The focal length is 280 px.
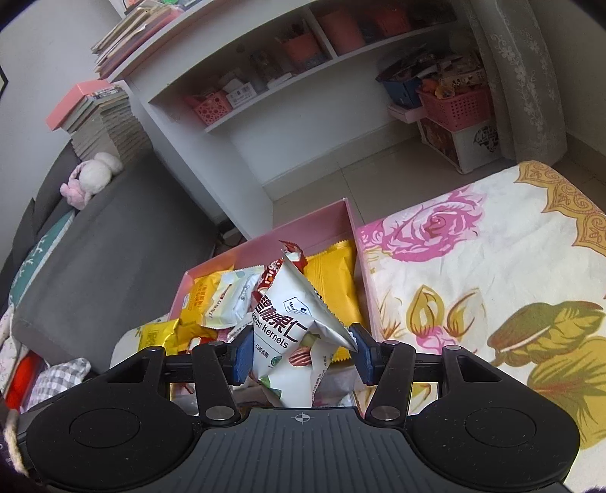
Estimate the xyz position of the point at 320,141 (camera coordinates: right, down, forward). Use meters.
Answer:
(0.069, -0.481, 1.054)

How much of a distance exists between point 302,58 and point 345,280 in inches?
32.68

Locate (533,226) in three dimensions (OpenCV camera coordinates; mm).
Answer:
(226, -36, 209)

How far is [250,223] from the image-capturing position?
887mm

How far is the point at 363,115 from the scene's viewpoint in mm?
987

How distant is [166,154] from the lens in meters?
0.96

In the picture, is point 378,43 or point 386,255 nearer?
point 386,255

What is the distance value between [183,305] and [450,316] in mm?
289

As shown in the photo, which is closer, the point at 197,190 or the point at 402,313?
the point at 402,313

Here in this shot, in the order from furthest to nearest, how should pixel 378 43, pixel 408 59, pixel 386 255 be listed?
pixel 408 59, pixel 378 43, pixel 386 255

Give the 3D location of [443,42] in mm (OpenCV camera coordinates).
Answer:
(463, -726, 636)

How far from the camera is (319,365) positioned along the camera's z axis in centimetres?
12.4

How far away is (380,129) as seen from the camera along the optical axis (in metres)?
1.02

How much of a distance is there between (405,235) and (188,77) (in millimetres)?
937

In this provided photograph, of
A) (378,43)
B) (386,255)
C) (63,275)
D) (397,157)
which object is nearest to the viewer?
(386,255)

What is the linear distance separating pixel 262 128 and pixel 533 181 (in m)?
0.96

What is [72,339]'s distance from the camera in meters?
0.43

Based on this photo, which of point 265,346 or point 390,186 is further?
point 390,186

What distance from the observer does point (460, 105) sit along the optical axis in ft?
1.95

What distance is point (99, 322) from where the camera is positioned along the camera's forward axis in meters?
0.51

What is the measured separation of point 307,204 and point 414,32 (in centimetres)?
75.0

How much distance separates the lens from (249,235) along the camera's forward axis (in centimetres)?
84.2

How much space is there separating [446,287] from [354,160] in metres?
0.99
